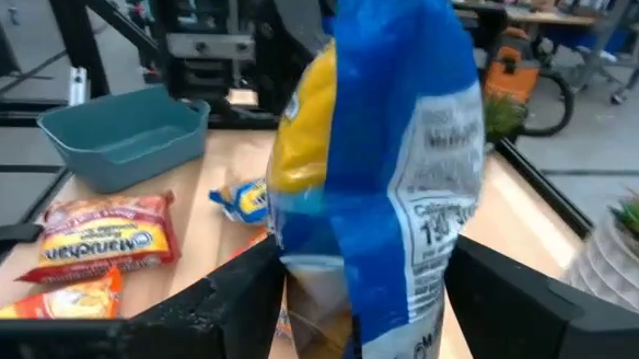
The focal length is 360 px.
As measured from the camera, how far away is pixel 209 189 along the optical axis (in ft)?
1.68

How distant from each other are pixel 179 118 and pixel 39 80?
9.892 feet

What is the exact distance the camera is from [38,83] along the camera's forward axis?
108.56 inches

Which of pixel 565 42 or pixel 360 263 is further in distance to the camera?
pixel 565 42

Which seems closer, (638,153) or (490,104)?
(490,104)

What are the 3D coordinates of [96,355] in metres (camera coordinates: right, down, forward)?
(-0.023, 0.018, 0.036)

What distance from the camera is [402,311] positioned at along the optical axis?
3.04 inches

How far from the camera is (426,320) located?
8.1cm

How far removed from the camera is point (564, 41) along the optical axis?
3.15m

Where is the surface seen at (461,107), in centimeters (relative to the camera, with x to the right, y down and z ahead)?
(3.0, -1.5, 7.5)

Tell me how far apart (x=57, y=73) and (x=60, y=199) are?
3.17m

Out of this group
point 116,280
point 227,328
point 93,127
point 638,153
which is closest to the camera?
point 227,328

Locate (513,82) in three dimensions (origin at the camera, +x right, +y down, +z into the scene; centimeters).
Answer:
(150.5, -75.0, 270.4)

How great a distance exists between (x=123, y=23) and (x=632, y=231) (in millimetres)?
684

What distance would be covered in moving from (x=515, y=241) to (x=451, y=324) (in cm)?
18.0

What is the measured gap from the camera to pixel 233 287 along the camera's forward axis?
69 mm

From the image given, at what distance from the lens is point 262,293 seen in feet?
0.26

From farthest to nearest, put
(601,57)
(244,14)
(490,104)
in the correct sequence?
1. (601,57)
2. (490,104)
3. (244,14)

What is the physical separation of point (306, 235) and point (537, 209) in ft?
1.84

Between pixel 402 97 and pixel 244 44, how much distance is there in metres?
0.13

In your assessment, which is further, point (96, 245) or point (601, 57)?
point (601, 57)

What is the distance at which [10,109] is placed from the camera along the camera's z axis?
0.62 metres

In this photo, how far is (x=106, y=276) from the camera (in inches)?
13.69
